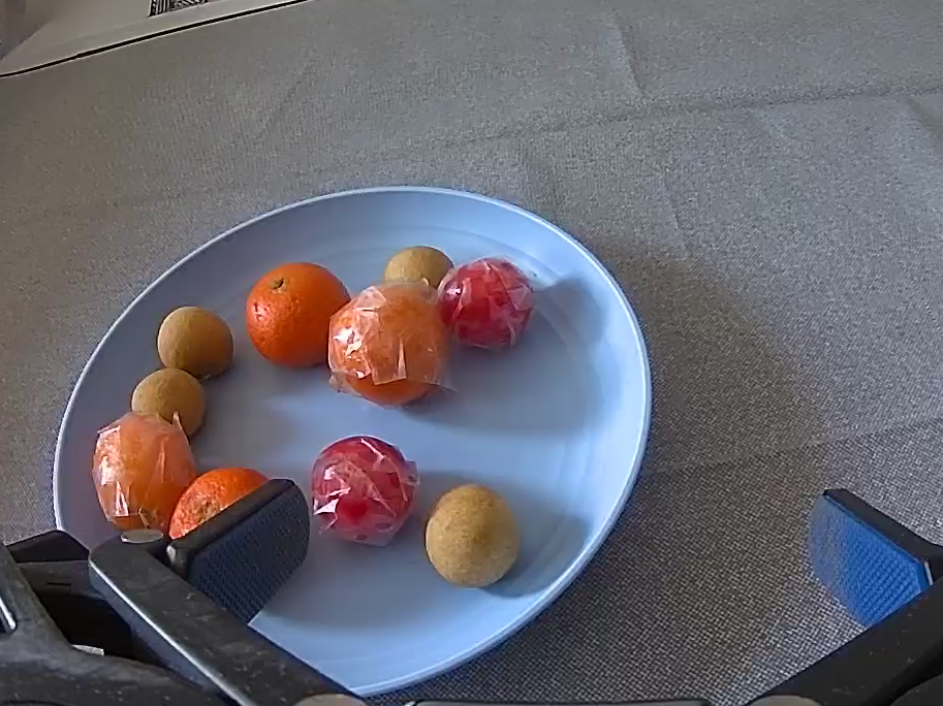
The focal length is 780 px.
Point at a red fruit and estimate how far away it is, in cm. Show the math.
Position in the image: (483, 299)
Edges: (437, 303), (533, 303)
Apparent span = 533 − 437 = 96 px
Real span ≈ 3.1 cm
Distance from the camera = focal length × real span / apparent span = 780 × 3.1 / 96 = 25.2 cm
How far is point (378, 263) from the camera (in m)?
0.289
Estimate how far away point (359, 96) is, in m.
0.396
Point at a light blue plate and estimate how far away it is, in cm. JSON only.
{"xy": [541, 420], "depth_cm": 24.1}
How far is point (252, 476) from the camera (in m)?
0.207
